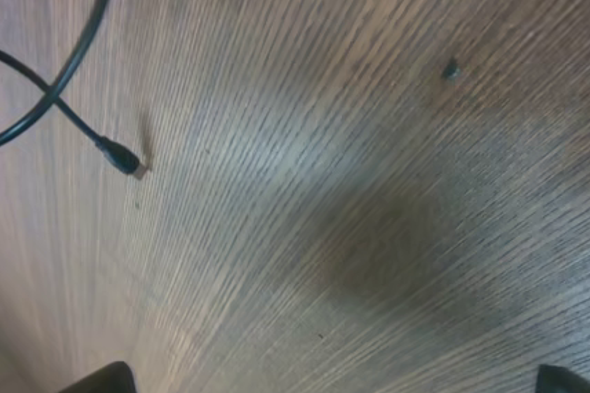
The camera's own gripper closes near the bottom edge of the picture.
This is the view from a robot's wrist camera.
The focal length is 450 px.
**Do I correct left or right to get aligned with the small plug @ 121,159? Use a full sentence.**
With the gripper as reference, the small plug @ 121,159 sits to the left.

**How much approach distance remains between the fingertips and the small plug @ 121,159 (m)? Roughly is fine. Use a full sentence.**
The remaining forward travel before the fingers are even with the small plug @ 121,159 is 0.15 m.

